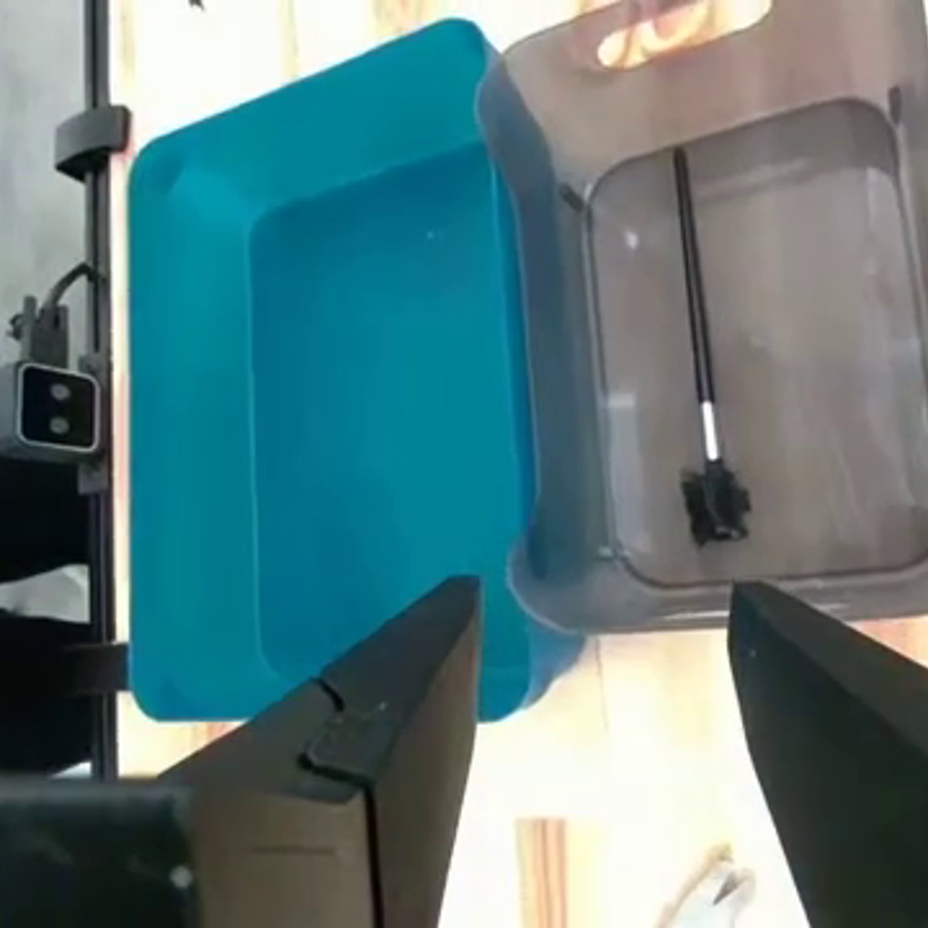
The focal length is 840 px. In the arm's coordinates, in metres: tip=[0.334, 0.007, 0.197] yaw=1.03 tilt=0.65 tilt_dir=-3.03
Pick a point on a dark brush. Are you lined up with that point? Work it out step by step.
Dark brush: pixel (697, 336)
Where the gripper would land if it went straight down: (806, 598)
Gap right in the image ≈ -0.036 m
Gap up in the image ≈ 0.100 m
Image right, in the arm's axes = (cos(yaw), sin(yaw)) = (cos(1.03), sin(1.03)) = (0.515, 0.857)
Image up, in the arm's axes = (-sin(yaw), cos(yaw)) = (-0.857, 0.515)
Move = gap right · image right + gap up · image up = -0.036 · (0.515, 0.857) + 0.100 · (-0.857, 0.515) = (-0.104, 0.021) m
Target = tip + move = (0.334, 0.007) + (-0.104, 0.021) = (0.230, 0.028) m
Length of the move = √((-0.104)² + 0.021²) = 0.106 m
Lined up (within 0.02 m)? 0.106 ≥ 0.02, so no
